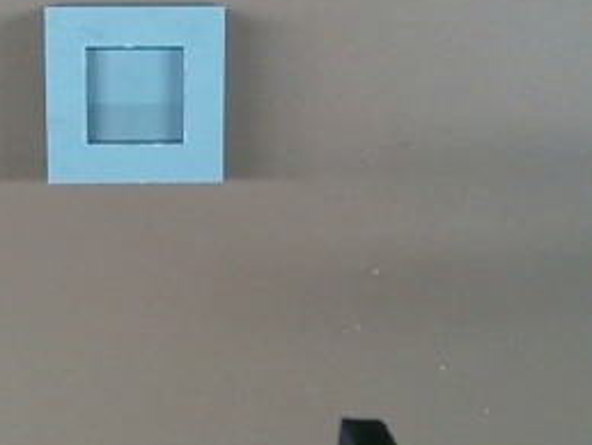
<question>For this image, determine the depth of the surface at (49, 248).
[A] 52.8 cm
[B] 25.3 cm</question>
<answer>[A]</answer>
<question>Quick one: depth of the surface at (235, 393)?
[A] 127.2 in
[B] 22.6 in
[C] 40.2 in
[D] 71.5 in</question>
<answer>[B]</answer>
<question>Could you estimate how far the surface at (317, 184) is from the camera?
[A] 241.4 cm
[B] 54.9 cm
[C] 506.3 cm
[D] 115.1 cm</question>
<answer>[B]</answer>
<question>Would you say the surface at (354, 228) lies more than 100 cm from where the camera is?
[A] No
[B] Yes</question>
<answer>[A]</answer>
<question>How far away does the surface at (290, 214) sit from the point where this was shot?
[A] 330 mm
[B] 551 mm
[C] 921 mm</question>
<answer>[B]</answer>
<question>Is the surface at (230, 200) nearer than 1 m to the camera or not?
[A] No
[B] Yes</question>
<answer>[B]</answer>
